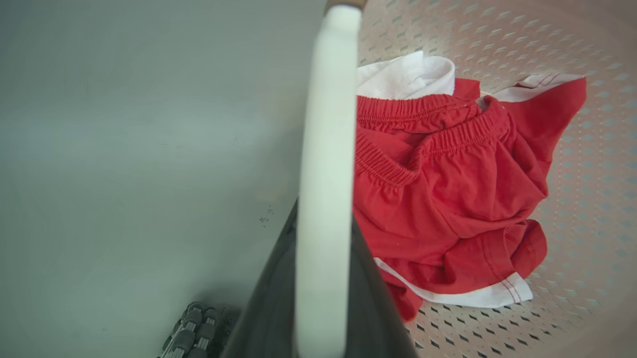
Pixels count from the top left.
Q1. Judging by depth only, is the spot at (174, 106) nearer to the viewer than the spot at (480, 289)? True or false?
A1. False.

Q2. dist the point at pixel (408, 74) to the spot at (452, 290) in metres? Number only.
A2. 0.165

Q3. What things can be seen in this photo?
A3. A perforated basket holding red and white clothing, a blurry pale bar, and part of a dark ridged object at the bottom edge.

Q4. Please tell me the depth of the point at pixel (408, 74) as seen from the camera. In metres, please. Number only.
A4. 0.170

Q5. Estimate the distance that separates the spot at (174, 106) and the spot at (108, 64). In metres, please. Number only.
A5. 0.098

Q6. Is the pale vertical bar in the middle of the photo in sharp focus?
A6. No, it's blurry.

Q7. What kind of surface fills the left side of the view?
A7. A plain grey-green surface.

